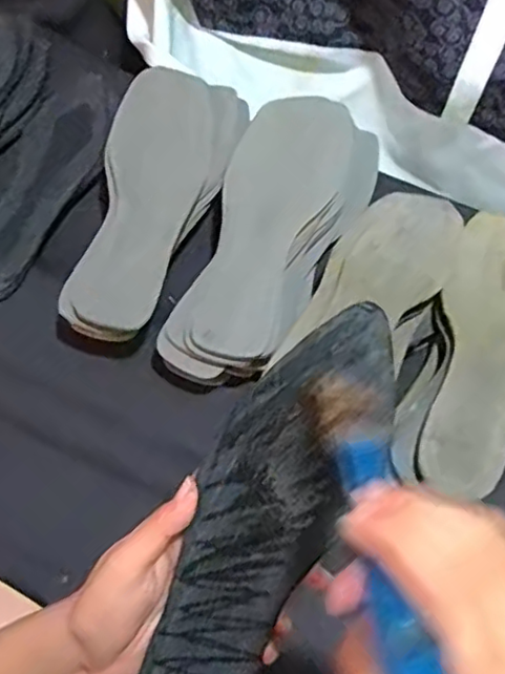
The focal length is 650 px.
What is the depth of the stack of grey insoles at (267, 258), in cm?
52.9
